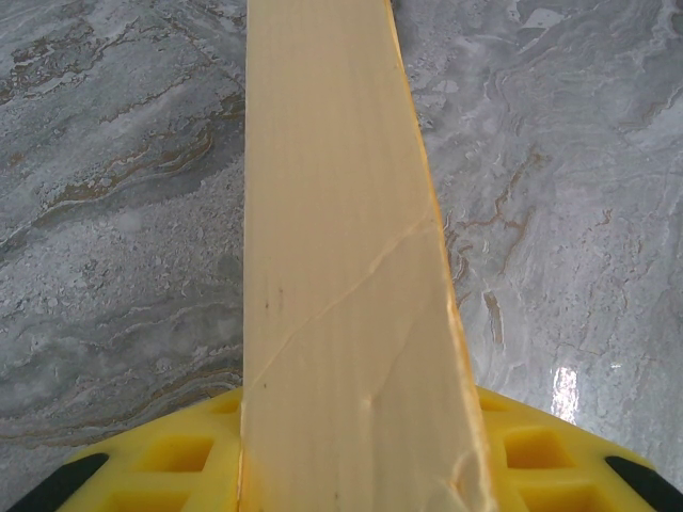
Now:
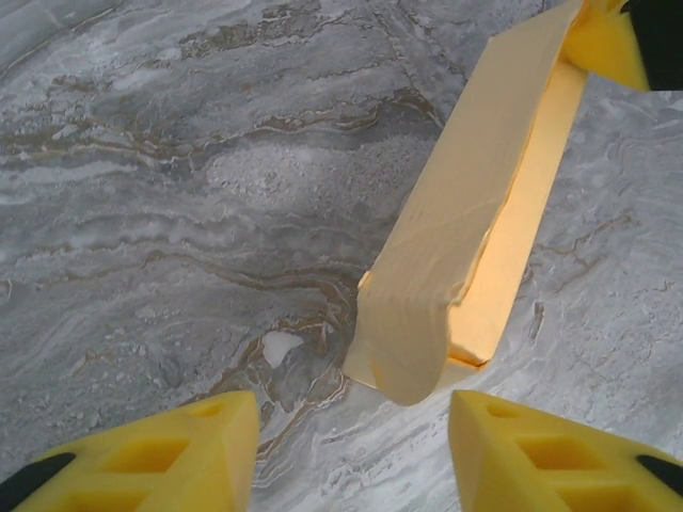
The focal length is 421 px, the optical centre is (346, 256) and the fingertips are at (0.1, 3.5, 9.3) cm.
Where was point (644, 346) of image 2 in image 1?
[616, 294]
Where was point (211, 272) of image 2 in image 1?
[38, 445]
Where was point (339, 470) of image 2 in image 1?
out of view
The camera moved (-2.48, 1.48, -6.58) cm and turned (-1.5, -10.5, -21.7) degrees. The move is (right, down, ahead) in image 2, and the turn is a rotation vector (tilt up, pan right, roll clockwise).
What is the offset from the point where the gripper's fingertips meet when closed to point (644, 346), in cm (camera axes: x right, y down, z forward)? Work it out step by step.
In image 1: (616, 294)
Lens distortion: small
With the camera's turn undone = (616, 294) rotated by (1.5, 10.5, 21.7) degrees = (699, 414)
Disparity in y = 414 − 346 = 68 px
Pixels from centre = 414 − 256 = 158 px
Depth = (focal length × move down − pixels from centre × move ahead) ÷ disparity = (421 × 1.48 − 158 × (-6.58)) ÷ 68 = (623.08 − (-1039.64)) ÷ 68 = 1662.72 ÷ 68 = 24.5 cm
Right of the camera ≈ 17.6 cm
Down from the camera ≈ 5.3 cm
Offset = (right, down, depth) − fingertips = (17.6, 5.3, 24.5) − (0.1, 3.5, 9.3) = (17.5, 1.8, 15.2) cm
Between the fingers? no
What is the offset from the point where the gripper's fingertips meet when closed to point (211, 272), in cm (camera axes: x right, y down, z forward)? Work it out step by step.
In image 1: (38, 445)
Lens distortion: small
With the camera's turn undone = (38, 445) rotated by (1.5, 10.5, 21.7) degrees = (106, 313)
Disparity in x = 106 − 211 = -105 px
Pixels from centre = 106 − 346 = -240 px
Depth = (focal length × move right − pixels from centre × move ahead) ÷ disparity = (421 × (-2.48) − (-240) × (-6.58)) ÷ (-105) = (-1044.08 − 1579.2) ÷ (-105) = -2623.28 ÷ (-105) = 25.0 cm
Right of the camera = (x − centre x) × depth ÷ focal length = (211 − 346) × 25.0 ÷ 421 = -8.0 cm
Down from the camera = (y − centre y) × depth ÷ focal length = (272 − 256) × 25.0 ÷ 421 = 1.0 cm
Offset = (right, down, depth) − fingertips = (-8.0, 1.0, 25.0) − (0.1, 3.5, 9.3) = (-8.1, -2.5, 15.7) cm
Between the fingers? no
